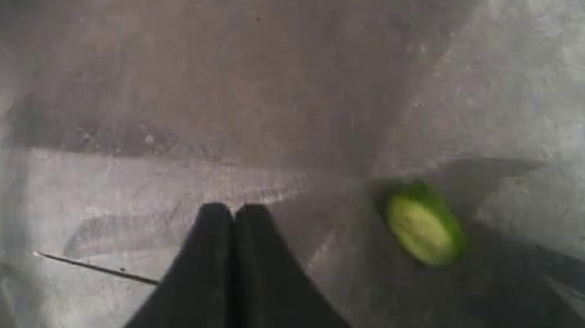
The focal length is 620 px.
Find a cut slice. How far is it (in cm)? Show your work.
Position in the image: (424, 223)
Opposite edges: (400, 242), (447, 206)
Size in pixels = √((447 - 400)² + (242 - 206)²) = 59 px
Real size ≈ 1.8 cm
Distance = focal length · real size / size in pixels = 620 · 1.8 / 59 = 18.9 cm
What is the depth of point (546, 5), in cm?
21.2
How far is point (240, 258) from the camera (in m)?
0.09
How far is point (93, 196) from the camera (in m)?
0.19
